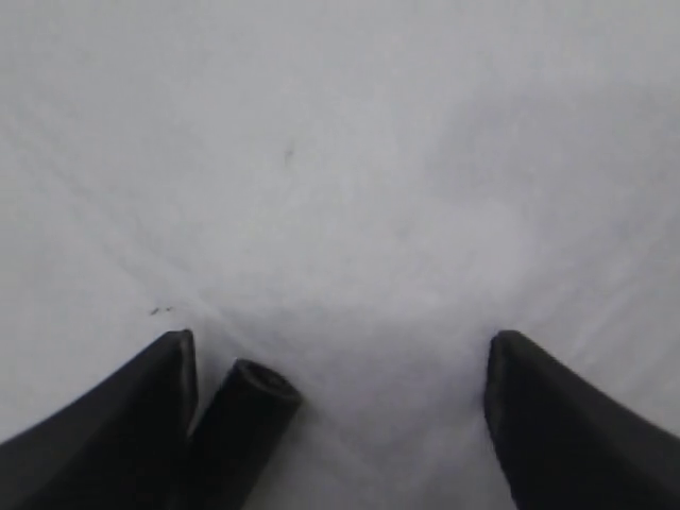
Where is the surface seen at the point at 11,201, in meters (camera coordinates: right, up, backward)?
(-0.084, 0.007, -0.130)

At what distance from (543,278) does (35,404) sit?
0.410 feet

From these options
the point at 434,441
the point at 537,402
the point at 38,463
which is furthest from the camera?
the point at 434,441

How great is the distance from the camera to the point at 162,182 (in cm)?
12.9

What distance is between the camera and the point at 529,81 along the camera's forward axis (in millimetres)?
130

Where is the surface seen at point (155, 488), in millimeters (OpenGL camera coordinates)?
(-35, -47, -94)

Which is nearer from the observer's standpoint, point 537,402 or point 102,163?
point 537,402

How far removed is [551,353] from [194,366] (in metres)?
0.082

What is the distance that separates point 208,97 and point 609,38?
10.3 cm

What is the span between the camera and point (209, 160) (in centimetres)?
13.0

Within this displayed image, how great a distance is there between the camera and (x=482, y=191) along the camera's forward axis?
12.7cm

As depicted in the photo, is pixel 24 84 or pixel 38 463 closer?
pixel 38 463

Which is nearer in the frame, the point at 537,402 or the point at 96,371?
the point at 537,402

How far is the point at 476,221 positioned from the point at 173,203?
0.247 feet

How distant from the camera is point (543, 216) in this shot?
0.414 ft

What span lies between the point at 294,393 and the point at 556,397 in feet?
0.190

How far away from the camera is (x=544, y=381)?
0.308 ft

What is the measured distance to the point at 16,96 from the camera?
0.437 feet

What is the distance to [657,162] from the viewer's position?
0.127 metres

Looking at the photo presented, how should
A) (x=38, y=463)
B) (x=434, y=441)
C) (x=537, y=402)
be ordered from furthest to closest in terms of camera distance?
1. (x=434, y=441)
2. (x=537, y=402)
3. (x=38, y=463)

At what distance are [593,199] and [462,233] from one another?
3.3 cm

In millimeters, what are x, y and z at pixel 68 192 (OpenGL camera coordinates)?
(-70, 10, -130)

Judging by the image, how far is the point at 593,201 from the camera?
4.97 inches
